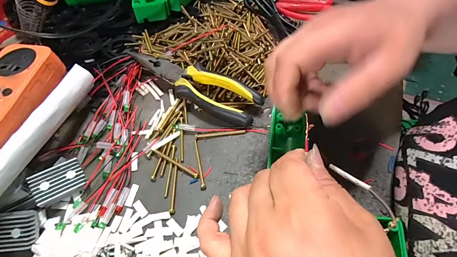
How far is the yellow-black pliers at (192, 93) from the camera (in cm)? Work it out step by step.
Opposite edges: (132, 56), (252, 117)
Real size across the line of sight ≈ 16.1 cm
Apparent size = sqrt((252 - 132)^2 + (117 - 56)^2) = 135 px
Focal length ≈ 240 px
Depth = focal length * real size / apparent size = 240 * 16.1 / 135 = 28.6 cm
